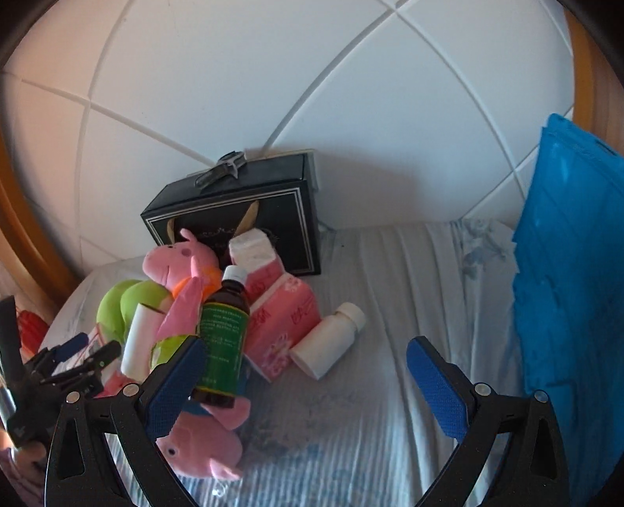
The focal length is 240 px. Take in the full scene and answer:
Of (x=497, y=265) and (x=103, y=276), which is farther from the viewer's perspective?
(x=103, y=276)

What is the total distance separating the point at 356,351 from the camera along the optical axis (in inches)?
11.48

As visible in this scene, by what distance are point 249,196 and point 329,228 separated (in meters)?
0.21

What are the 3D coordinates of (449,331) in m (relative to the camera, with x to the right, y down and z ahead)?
(0.192, 0.105, 0.285)

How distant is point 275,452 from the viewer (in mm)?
206

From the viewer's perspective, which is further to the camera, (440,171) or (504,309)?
(440,171)

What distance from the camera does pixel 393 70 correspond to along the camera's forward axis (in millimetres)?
271

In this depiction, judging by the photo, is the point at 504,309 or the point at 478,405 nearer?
the point at 478,405

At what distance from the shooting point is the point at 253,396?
0.26 meters

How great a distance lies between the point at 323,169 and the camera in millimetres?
405

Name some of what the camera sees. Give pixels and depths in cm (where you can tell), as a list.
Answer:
- green label (223, 344)
- blue bag (571, 281)
- white bottle (331, 340): 27.3 cm

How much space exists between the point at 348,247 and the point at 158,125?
41.6 cm

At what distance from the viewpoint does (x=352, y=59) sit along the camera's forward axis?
26.8 cm

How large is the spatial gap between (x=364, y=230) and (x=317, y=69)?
0.31 m

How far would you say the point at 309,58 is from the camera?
0.28 meters

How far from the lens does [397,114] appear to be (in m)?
0.32

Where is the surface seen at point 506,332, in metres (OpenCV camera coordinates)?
(0.288, 0.111, 0.259)
